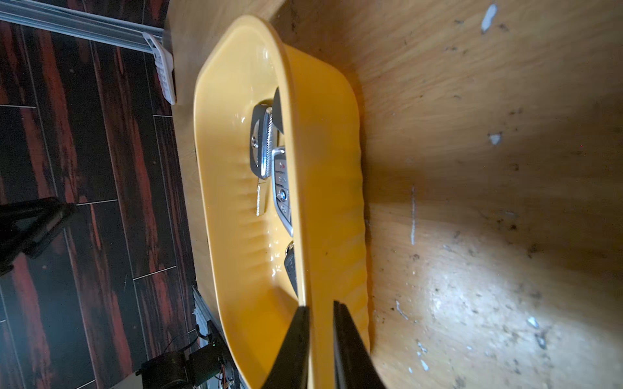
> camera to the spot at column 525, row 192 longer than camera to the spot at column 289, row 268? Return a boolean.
False
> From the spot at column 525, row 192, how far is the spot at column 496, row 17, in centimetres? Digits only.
6.5
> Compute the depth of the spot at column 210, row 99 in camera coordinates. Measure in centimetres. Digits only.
18.3
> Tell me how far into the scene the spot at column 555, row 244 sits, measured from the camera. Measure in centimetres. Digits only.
8.1
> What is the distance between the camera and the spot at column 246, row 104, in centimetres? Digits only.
20.3
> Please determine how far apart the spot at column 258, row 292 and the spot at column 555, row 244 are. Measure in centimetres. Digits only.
23.4
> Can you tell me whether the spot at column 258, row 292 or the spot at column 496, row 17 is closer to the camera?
spot at column 496, row 17
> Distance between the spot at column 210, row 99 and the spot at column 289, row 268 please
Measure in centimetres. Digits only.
15.0
